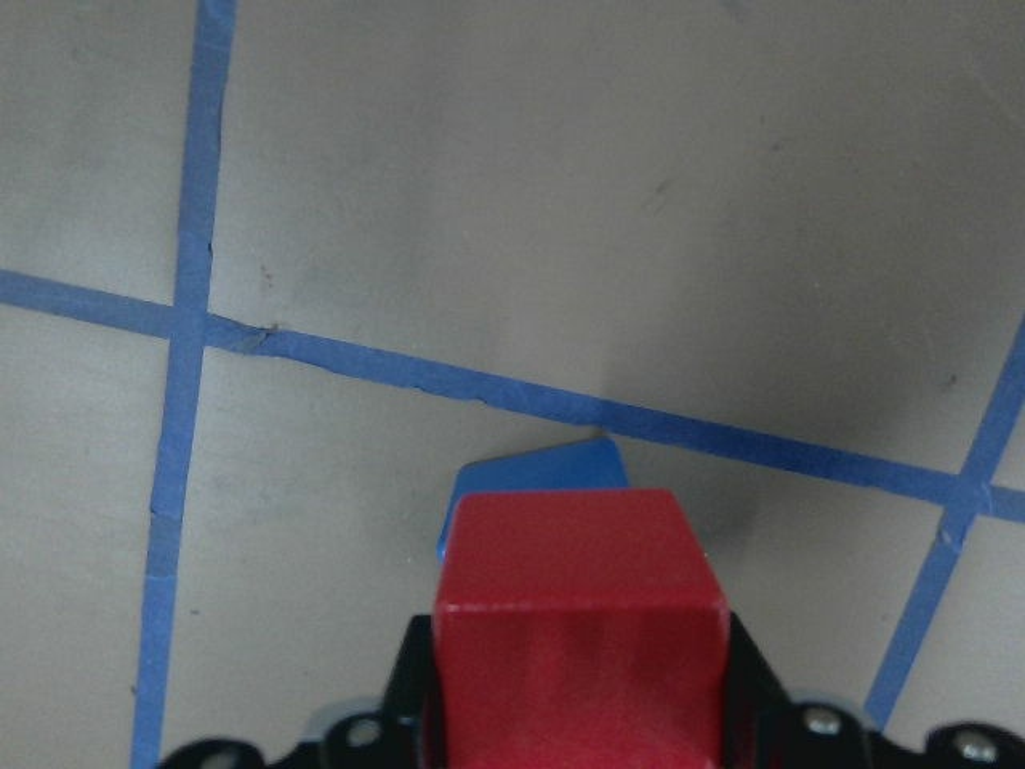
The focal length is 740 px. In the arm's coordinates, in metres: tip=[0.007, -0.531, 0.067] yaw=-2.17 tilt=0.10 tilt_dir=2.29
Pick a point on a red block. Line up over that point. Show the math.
Red block: at (582, 616)
Where the gripper would land: (570, 652)
Offset right in the picture ~ 0.001 m
Offset up in the picture ~ 0.025 m
Picture right, in the arm's axes = (cos(yaw), sin(yaw)) = (cos(-2.17), sin(-2.17)) = (-0.564, -0.826)
Picture up, in the arm's axes = (-sin(yaw), cos(yaw)) = (0.826, -0.564)
Move = offset right * picture right + offset up * picture up = 0.001 * (-0.564, -0.826) + 0.025 * (0.826, -0.564) = (0.020, -0.015) m
Goal = tip + move = (0.007, -0.531) + (0.020, -0.015) = (0.027, -0.546) m
Distance to move = sqrt(0.020**2 + (-0.015)**2) = 0.025 m
Lined up already (within 0.02 m)? 0.025 >= 0.02, so no
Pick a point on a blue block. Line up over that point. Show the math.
Blue block: at (588, 463)
Where the gripper would land: (570, 652)
Offset right in the picture ~ 0.008 m
Offset up in the picture ~ 0.025 m
Picture right, in the arm's axes = (cos(yaw), sin(yaw)) = (cos(-2.17), sin(-2.17)) = (-0.564, -0.826)
Picture up, in the arm's axes = (-sin(yaw), cos(yaw)) = (0.826, -0.564)
Move = offset right * picture right + offset up * picture up = 0.008 * (-0.564, -0.826) + 0.025 * (0.826, -0.564) = (0.016, -0.021) m
Goal = tip + move = (0.007, -0.531) + (0.016, -0.021) = (0.023, -0.552) m
Distance to move = sqrt(0.016**2 + (-0.021)**2) = 0.026 m
Lined up already (within 0.02 m)? 0.026 >= 0.02, so no
